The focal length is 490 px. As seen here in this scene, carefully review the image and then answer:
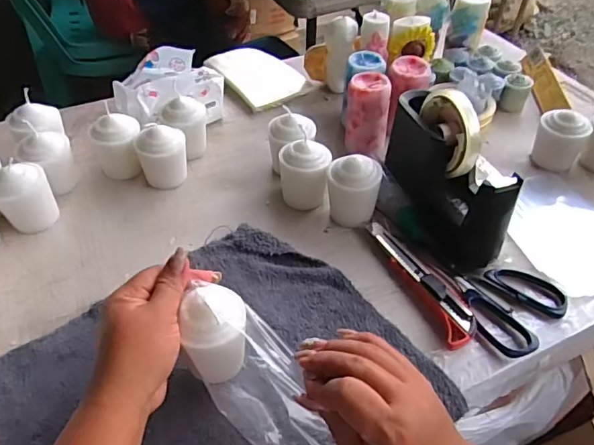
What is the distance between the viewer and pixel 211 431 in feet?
1.24

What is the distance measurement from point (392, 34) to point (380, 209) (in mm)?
297

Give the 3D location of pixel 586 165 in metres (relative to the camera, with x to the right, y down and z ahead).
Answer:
(0.362, -0.072, 0.608)

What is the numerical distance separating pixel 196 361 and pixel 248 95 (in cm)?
48.3

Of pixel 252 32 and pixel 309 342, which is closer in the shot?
pixel 309 342

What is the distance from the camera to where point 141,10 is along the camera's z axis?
1.36 m

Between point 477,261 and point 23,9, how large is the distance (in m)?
1.45

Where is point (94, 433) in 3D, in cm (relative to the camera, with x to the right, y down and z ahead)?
(-12.3, 12.8, 29.6)

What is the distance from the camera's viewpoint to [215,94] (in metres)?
0.67

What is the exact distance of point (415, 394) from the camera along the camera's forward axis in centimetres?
29.8

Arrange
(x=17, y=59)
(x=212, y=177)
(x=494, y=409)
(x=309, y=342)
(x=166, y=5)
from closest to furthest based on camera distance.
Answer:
(x=309, y=342)
(x=494, y=409)
(x=212, y=177)
(x=166, y=5)
(x=17, y=59)

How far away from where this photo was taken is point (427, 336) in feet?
1.45

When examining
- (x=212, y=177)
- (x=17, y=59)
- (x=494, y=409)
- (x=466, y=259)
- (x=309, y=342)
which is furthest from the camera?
(x=17, y=59)

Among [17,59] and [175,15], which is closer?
[175,15]

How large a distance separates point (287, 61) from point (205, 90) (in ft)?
0.60

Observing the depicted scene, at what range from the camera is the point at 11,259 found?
511mm

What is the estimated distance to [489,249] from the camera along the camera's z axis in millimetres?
488

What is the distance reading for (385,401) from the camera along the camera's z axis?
0.929ft

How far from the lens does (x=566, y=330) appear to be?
44.4 cm

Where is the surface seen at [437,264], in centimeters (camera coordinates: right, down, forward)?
(14.5, 4.3, 50.0)

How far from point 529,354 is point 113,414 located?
1.138ft

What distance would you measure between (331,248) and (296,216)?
0.07 metres

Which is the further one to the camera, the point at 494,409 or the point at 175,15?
the point at 175,15
